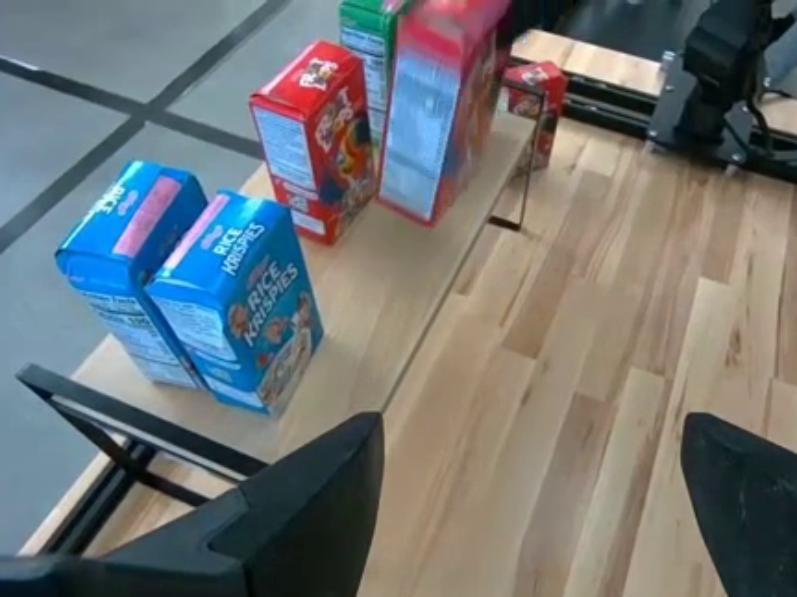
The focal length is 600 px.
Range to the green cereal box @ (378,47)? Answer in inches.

Approx. 17.6 inches

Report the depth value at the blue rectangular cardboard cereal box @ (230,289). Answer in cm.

Approx. 29.1 centimetres

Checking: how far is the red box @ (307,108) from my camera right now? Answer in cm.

Approx. 36.6 centimetres

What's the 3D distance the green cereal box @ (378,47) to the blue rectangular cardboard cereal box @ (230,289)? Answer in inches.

Approx. 9.9 inches

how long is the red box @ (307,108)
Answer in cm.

Approx. 13.0 centimetres

